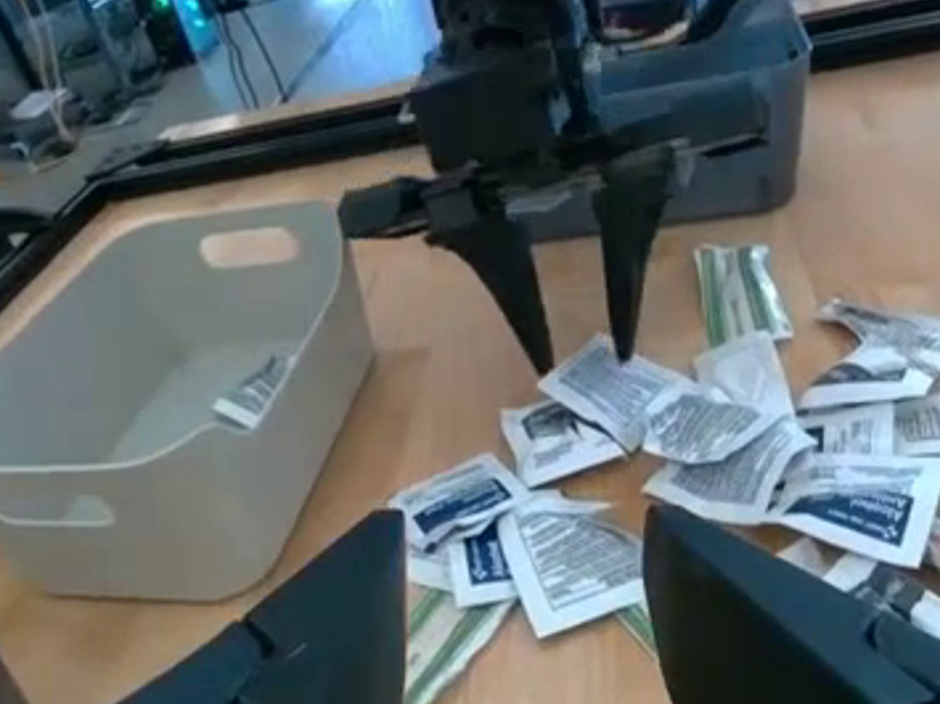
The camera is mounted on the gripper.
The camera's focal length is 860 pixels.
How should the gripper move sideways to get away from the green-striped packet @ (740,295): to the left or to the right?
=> left
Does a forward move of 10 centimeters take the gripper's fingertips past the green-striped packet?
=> nope
